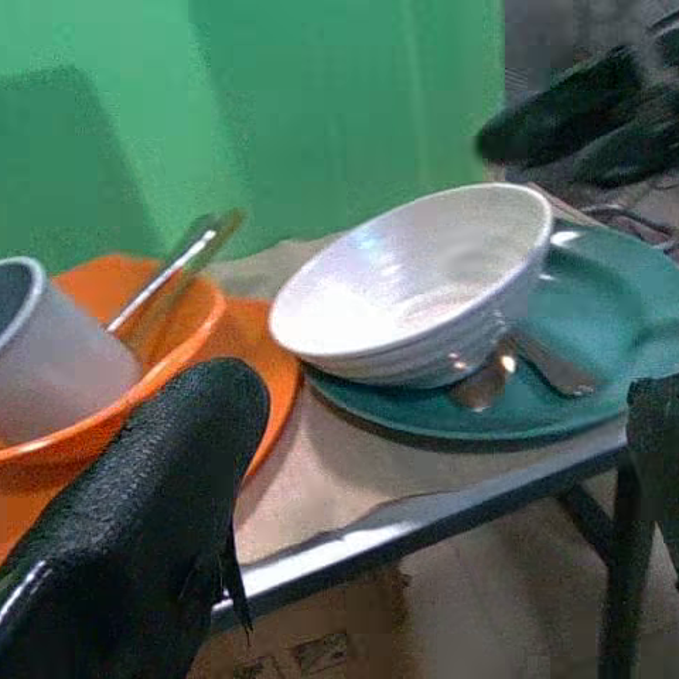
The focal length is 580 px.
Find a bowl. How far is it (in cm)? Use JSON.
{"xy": [409, 300], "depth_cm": 36.2}
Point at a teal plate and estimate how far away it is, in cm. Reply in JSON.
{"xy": [613, 304], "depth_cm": 34.3}
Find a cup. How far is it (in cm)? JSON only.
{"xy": [28, 367], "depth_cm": 25.3}
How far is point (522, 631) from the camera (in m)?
0.844
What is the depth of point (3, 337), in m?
0.244
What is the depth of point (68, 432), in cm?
23.9
